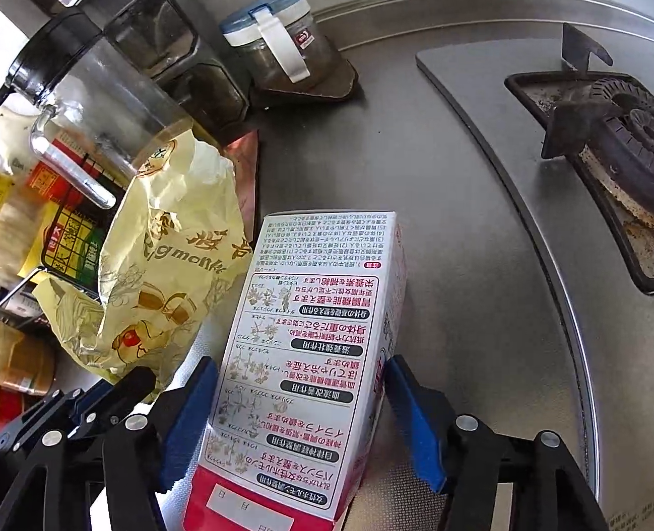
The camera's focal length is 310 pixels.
Prompt: Between the point at (316, 128) and the carton at (300, 367), which is at greater depth?
Response: The point at (316, 128).

Prompt: How far away does the point at (113, 190) sit from the point where this was shot (cm)?
Response: Roughly 22.1 centimetres.

Prompt: At what distance from the camera does the point at (153, 149) appear (cm)?
Response: Roughly 17.5 centimetres.

Prompt: So how far away from us is the point at (358, 304) in this picture (cm)?
Response: Roughly 10.4 centimetres.

Prompt: Tell me how far into the scene the point at (283, 394) sits, measured from the camera. In cm, please.
Response: Roughly 9.7 centimetres.

Prompt: Give me the depth of the point at (548, 401). In cm, please.
Response: Roughly 10.8 centimetres.

Prompt: Is the point at (200, 281) at less than 6 centimetres from the camera?
Response: No.

